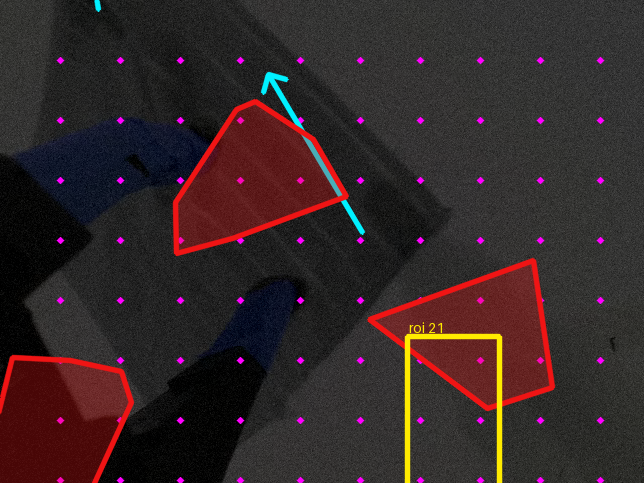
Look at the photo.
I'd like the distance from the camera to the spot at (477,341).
around 17.6 cm
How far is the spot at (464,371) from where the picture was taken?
around 18.0 cm
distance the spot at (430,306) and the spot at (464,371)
around 2.9 cm
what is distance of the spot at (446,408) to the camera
around 18.7 cm
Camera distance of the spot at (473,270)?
around 17.2 cm
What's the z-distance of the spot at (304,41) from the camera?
around 17.7 cm
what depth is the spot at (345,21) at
around 16.9 cm
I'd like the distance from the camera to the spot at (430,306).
around 18.2 cm
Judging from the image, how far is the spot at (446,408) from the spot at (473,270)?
around 6.0 cm
